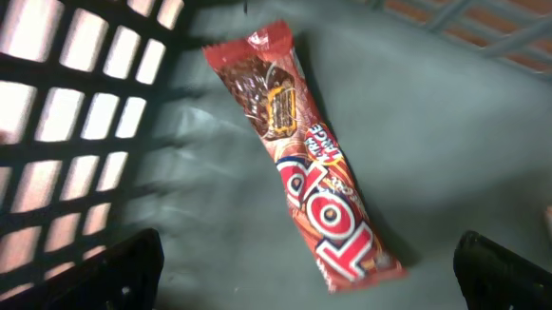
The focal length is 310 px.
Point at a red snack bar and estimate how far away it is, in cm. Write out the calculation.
Location: (252, 62)
Edge pixels: (245, 38), (364, 286)
Span in the image = sqrt((364 - 245)^2 + (286 - 38)^2) = 275 px
Physical span ≈ 16.3 cm
Depth = focal length * physical span / span in the image = 310 * 16.3 / 275 = 18.4 cm
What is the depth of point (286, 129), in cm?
18.2
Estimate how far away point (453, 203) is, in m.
0.202
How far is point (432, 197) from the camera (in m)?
0.202
